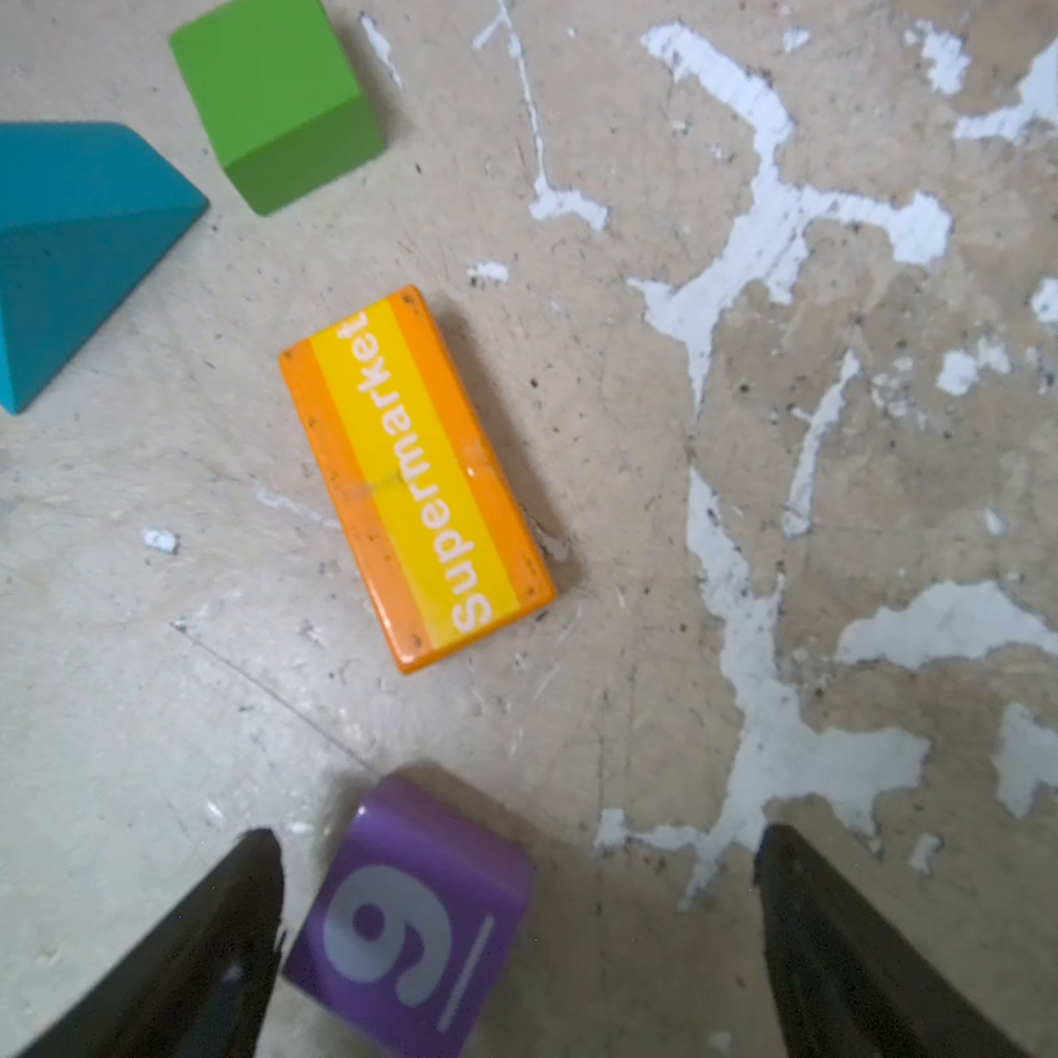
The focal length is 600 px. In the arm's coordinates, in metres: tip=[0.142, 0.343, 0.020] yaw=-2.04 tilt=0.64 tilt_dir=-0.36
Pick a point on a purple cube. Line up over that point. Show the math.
Purple cube: at (408, 931)
Where the gripper would land: (509, 866)
Error right in the image ≈ -0.016 m
Error up in the image ≈ -0.007 m
Image right, in the arm's axes = (cos(yaw), sin(yaw)) = (cos(-2.04), sin(-2.04)) = (-0.452, -0.892)
Image up, in the arm's axes = (-sin(yaw), cos(yaw)) = (0.892, -0.452)
Move = error right * image right + error up * image up = -0.016 * (-0.452, -0.892) + (-0.007) * (0.892, -0.452) = (0.001, 0.017) m
Goal = tip + move = (0.142, 0.343) + (0.001, 0.017) = (0.143, 0.360) m
Distance to move = sqrt(0.001^2 + 0.017^2) = 0.017 m
Already lined up (within 0.02 m)? 0.017 < 0.02, so yes
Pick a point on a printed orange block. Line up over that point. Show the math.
Printed orange block: at (443, 547)
Where the gripper would land: (509, 866)
Error right in the image ≈ -0.011 m
Error up in the image ≈ 0.047 m
Image right, in the arm's axes = (cos(yaw), sin(yaw)) = (cos(-2.04), sin(-2.04)) = (-0.452, -0.892)
Image up, in the arm's axes = (-sin(yaw), cos(yaw)) = (0.892, -0.452)
Move = error right * image right + error up * image up = -0.011 * (-0.452, -0.892) + 0.047 * (0.892, -0.452) = (0.047, -0.011) m
Goal = tip + move = (0.142, 0.343) + (0.047, -0.011) = (0.189, 0.332) m
Distance to move = sqrt(0.047^2 + (-0.011)^2) = 0.048 m
Already lined up (within 0.02 m)? 0.048 >= 0.02, so no
